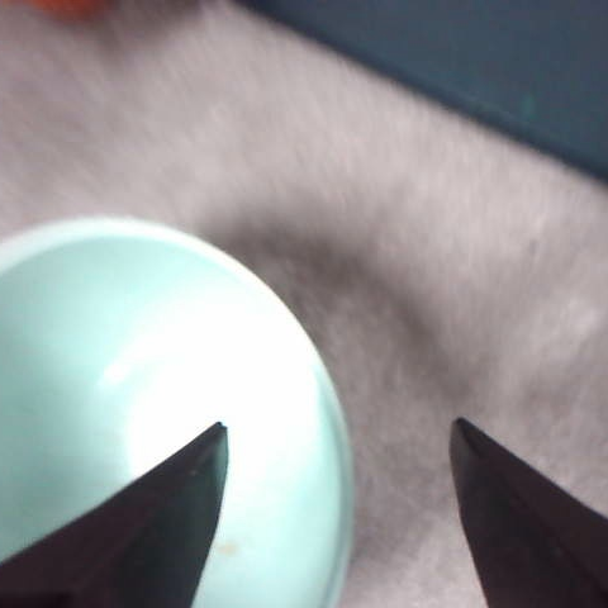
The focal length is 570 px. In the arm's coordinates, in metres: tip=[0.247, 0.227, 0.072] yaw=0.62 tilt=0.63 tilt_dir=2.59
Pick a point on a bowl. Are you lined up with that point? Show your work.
Bowl: pixel (91, 342)
Where the gripper would land if lowered straight down: (382, 433)
Offset right in the picture ≈ -0.085 m
Offset up in the picture ≈ 0.026 m
Picture right, in the arm's axes = (cos(yaw), sin(yaw)) = (cos(0.62), sin(0.62)) = (0.814, 0.581)
Picture up, in the arm's axes = (-sin(yaw), cos(yaw)) = (-0.581, 0.814)
Move = offset right × picture right + offset up × picture up = -0.085 × (0.814, 0.581) + 0.026 × (-0.581, 0.814) = (-0.084, -0.028) m
Goal = tip + move = (0.247, 0.227) + (-0.084, -0.028) = (0.163, 0.199) m
Length of the move = √((-0.084)² + (-0.028)²) = 0.089 m
Lined up (within 0.02 m)? 0.089 ≥ 0.02, so no
